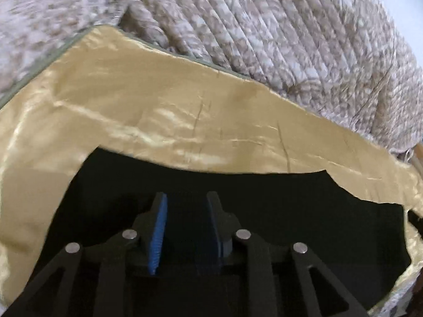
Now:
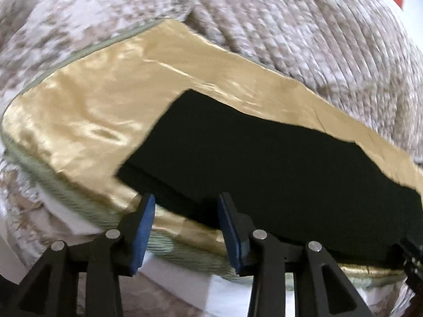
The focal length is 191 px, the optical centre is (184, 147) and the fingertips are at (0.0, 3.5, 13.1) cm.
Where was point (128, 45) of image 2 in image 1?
[35, 87]
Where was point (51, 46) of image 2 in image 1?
out of view
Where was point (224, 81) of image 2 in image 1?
[153, 114]
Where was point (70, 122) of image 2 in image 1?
out of view
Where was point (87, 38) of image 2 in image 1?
out of view
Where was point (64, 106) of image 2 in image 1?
out of view
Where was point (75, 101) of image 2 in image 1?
out of view
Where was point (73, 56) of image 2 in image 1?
out of view
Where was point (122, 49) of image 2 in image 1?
[29, 95]
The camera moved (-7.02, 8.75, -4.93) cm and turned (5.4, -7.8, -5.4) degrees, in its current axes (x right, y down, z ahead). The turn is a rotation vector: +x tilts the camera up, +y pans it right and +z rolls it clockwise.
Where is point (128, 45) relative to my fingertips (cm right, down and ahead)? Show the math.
In image 1: (35, 87)
Lens distortion: significant, but it mostly cancels in the depth
Without the rotation = (35, 87) rotated by (-5.4, 7.8, 5.4) degrees = (81, 99)
Shift in y = 99 - 45 = 54 px
Pixels from centre = 99 - 147 = -48 px
Depth = (focal length · move down - pixels from centre · move ahead) / shift = (191 · 8.75 - (-48) · (-4.93)) / 54 = (1671.25 - 236.64) / 54 = 1434.61 / 54 = 26.6 cm
Right of the camera ≈ -9.0 cm
Down from the camera ≈ -16.4 cm
Offset = (right, down, depth) - fingertips = (-9.0, -16.4, 26.6) - (0.0, 3.5, 13.1) = (-9.0, -19.9, 13.5) cm
Between the fingers? no
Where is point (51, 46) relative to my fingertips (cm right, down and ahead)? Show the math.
In image 1: out of view, so can't triangulate
Depth ≈ 18.1 cm
Right of the camera ≈ -17.6 cm
Down from the camera ≈ -13.4 cm
Offset = (right, down, depth) - fingertips = (-17.6, -13.4, 18.1) - (0.0, 3.5, 13.1) = (-17.6, -16.9, 5.0) cm
Between the fingers? no
